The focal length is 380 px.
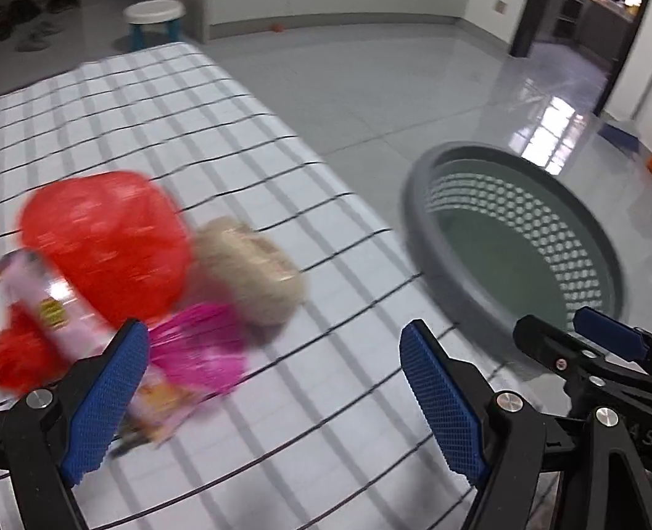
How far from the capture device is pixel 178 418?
0.600 ft

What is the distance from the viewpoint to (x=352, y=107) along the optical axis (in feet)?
4.119

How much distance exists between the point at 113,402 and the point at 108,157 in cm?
29.3

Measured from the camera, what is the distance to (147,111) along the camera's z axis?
0.349 metres

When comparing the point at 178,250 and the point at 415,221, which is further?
the point at 415,221

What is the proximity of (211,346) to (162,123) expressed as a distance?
9.70 inches

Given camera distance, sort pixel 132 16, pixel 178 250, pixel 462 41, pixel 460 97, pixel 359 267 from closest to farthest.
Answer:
pixel 178 250, pixel 359 267, pixel 132 16, pixel 460 97, pixel 462 41

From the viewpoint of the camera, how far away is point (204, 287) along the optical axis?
205 millimetres

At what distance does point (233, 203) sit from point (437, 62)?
1.868m

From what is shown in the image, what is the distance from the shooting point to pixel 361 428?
0.686 ft

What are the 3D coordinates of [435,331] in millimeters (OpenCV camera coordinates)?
(77, 47, 254)

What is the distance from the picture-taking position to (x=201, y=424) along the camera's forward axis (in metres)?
0.193

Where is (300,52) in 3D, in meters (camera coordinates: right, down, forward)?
(-0.094, -0.930, 1.478)

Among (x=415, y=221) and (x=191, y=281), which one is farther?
(x=415, y=221)

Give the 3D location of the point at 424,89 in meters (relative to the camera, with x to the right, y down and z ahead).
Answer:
(0.446, -0.739, 1.468)

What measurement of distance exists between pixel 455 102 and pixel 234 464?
1613 millimetres

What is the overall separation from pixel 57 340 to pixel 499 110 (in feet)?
5.967

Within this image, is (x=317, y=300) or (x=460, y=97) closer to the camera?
(x=317, y=300)

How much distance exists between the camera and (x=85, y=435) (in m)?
0.066

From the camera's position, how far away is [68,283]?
0.513ft

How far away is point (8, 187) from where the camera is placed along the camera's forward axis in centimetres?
25.2

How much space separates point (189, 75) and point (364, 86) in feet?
3.703

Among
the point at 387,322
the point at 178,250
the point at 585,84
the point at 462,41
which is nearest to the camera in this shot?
the point at 178,250
